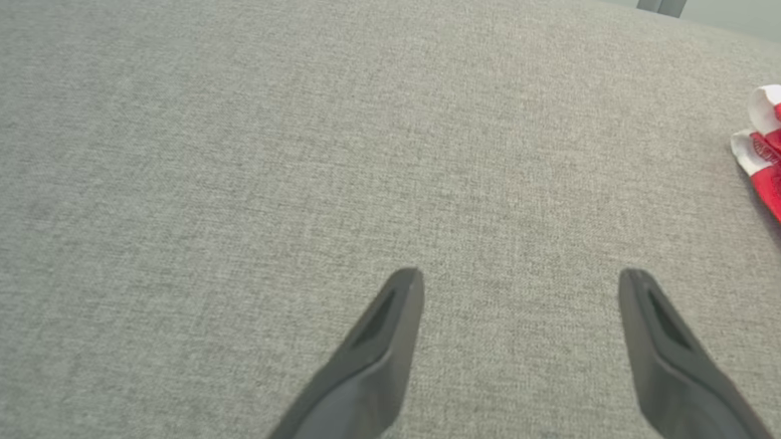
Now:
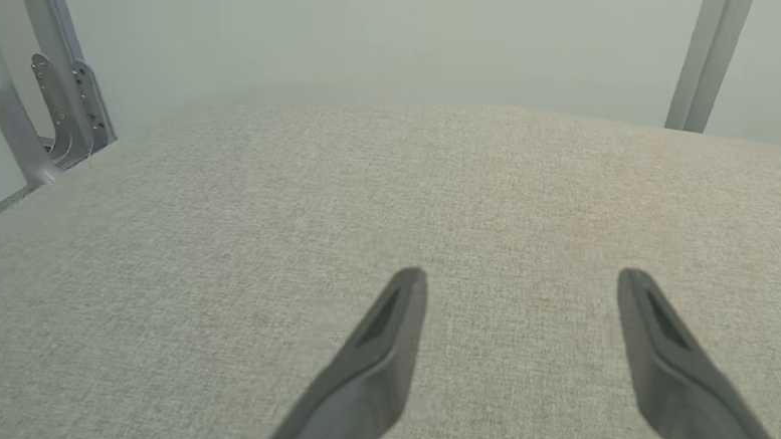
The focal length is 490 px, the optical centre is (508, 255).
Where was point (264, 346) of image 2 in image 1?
[40, 246]
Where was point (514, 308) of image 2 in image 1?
[402, 205]
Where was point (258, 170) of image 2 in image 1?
[87, 17]
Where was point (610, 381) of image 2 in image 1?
[518, 302]
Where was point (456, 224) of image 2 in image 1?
[342, 95]
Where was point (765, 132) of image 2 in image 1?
[742, 30]
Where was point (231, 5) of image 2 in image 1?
out of view
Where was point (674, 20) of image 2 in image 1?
out of view
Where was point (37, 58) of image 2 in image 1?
out of view
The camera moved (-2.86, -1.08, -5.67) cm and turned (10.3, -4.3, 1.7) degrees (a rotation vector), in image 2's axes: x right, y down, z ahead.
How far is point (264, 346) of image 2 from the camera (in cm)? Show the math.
Match in image 1: (40, 246)
Lens distortion: too large to triangulate
Depth by eye ≈ 21.1 cm
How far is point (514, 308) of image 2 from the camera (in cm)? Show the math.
Match in image 1: (402, 205)
Lens distortion: small
With the camera's turn undone = (402, 205) rotated by (-10.3, 4.3, -1.7) degrees = (440, 296)
Shift in x = 440 − 514 = -74 px
Pixels from centre = 440 − 508 = -68 px
Depth = (focal length × move right − pixels from centre × move ahead) ÷ shift = (490 × (-2.86) − (-68) × (-5.67)) ÷ (-74) = (-1401.4 − 385.56) ÷ (-74) = -1786.96 ÷ (-74) = 24.1 cm
